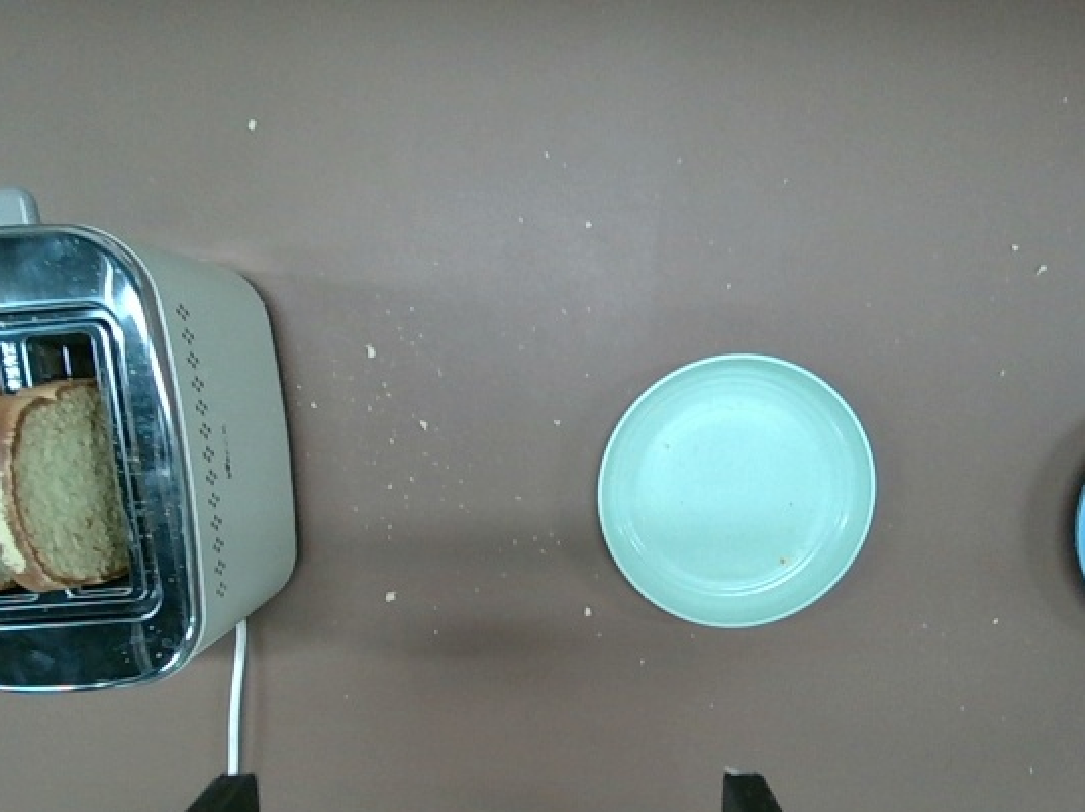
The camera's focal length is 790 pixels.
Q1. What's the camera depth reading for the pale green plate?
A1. approximately 57.6 centimeters

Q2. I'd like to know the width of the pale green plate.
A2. approximately 19.9 centimeters

